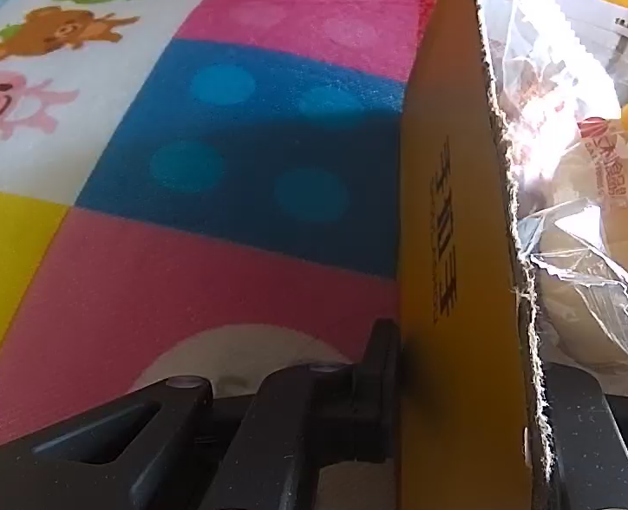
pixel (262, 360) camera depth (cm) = 16.3
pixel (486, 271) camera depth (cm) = 9.6
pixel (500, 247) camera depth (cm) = 9.2
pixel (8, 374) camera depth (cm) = 14.9
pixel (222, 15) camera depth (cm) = 26.2
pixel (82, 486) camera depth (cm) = 7.0
